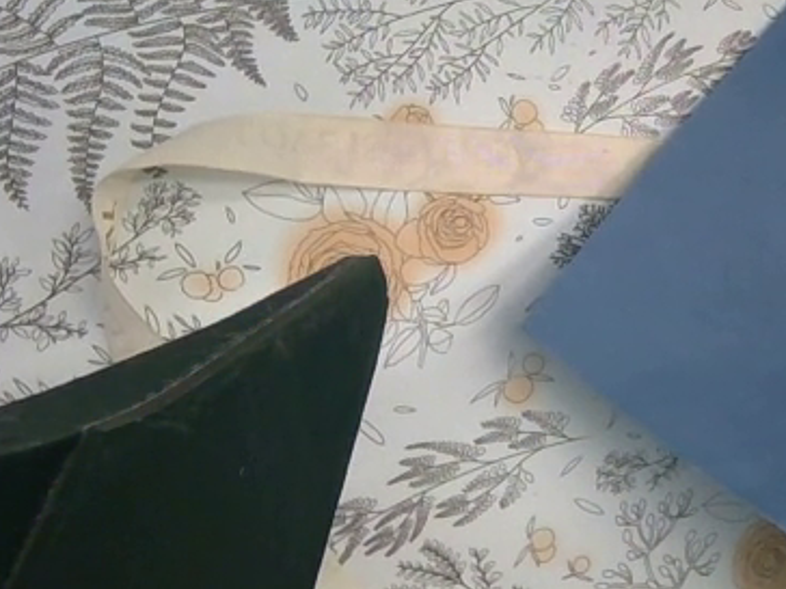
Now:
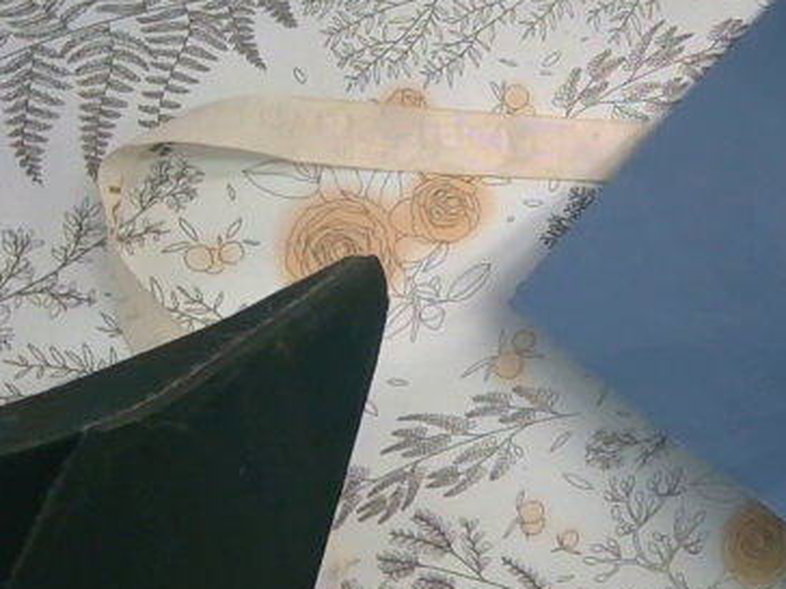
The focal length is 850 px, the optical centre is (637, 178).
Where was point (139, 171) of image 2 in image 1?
[132, 194]
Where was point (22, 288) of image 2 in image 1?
[8, 320]
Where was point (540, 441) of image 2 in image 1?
[551, 466]
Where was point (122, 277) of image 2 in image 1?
[115, 307]
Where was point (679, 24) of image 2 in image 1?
[688, 37]
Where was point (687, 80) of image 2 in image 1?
[697, 94]
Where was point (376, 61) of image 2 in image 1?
[381, 76]
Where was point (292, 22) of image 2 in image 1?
[292, 36]
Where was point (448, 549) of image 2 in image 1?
[457, 580]
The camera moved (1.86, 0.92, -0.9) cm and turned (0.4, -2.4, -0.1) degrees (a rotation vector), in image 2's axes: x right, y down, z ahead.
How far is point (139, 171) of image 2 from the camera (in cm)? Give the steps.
In image 1: (132, 194)
Lens distortion: small
Without the rotation = (132, 194) rotated by (-0.4, 2.4, 0.1) degrees = (179, 199)
Disparity in x = 179 - 139 = 40 px
Pixels from centre = 179 - 637 = -458 px
Depth = (focal length · move right - pixels from centre · move ahead) / disparity = (850 · 1.86 - (-458) · (-0.9)) / 40 = (1581 - 412.2) / 40 = 1168.8 / 40 = 29.2 cm
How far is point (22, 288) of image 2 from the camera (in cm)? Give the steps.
In image 1: (8, 320)
Lens distortion: too large to triangulate
Depth by eye ≈ 27.8 cm
